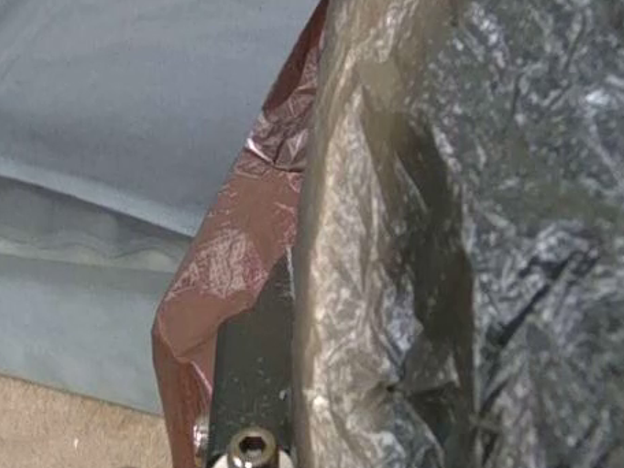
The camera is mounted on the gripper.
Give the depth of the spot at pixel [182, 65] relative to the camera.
The spot at pixel [182, 65] sits 0.41 m from the camera.
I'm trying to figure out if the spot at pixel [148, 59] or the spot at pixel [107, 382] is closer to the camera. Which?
The nearer to the camera, of the spot at pixel [148, 59] and the spot at pixel [107, 382], is the spot at pixel [148, 59].
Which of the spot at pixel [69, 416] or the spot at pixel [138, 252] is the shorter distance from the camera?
Of the two, the spot at pixel [69, 416] and the spot at pixel [138, 252], the one nearest the camera is the spot at pixel [138, 252].
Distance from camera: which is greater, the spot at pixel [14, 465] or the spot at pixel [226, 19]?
Looking at the spot at pixel [14, 465] and the spot at pixel [226, 19], the one further back is the spot at pixel [14, 465].
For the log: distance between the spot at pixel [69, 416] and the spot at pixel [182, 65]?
The direct distance between the spot at pixel [69, 416] and the spot at pixel [182, 65] works out to 0.36 m.
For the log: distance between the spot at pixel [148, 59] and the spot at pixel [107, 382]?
As the crow flies, the spot at pixel [148, 59] to the spot at pixel [107, 382] is 0.30 m.
